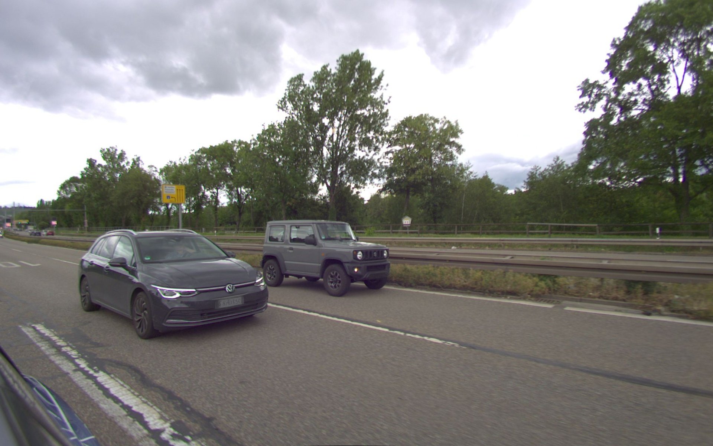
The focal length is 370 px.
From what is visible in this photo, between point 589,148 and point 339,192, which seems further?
point 339,192

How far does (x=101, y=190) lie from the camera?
7033 cm

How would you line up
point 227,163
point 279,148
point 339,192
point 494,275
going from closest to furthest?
1. point 494,275
2. point 279,148
3. point 339,192
4. point 227,163

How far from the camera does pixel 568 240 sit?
70.0 feet

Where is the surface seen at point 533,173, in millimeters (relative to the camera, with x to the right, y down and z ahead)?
(16253, -4202, 33090)

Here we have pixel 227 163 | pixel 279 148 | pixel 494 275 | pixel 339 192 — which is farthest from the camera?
pixel 227 163

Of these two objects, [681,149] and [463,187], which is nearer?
[681,149]

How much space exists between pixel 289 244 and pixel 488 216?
3013 cm

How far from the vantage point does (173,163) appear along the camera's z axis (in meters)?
64.1

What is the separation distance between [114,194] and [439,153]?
62.2 meters

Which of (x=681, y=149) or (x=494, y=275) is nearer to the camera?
(x=494, y=275)

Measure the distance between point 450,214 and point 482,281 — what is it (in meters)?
30.8

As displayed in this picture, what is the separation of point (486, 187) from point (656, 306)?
103 feet

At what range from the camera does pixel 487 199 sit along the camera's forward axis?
36.9m

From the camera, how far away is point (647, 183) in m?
24.6

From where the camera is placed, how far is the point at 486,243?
24.7 metres

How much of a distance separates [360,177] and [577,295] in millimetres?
32091

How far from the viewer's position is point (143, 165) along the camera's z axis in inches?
2906

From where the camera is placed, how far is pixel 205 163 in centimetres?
5764

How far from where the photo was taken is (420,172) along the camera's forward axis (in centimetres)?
3152

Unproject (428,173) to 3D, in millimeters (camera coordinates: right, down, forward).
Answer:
(6798, -4120, 32557)

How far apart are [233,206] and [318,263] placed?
4941 centimetres

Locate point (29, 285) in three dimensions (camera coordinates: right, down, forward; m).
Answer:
(-8.66, 1.67, 9.97)
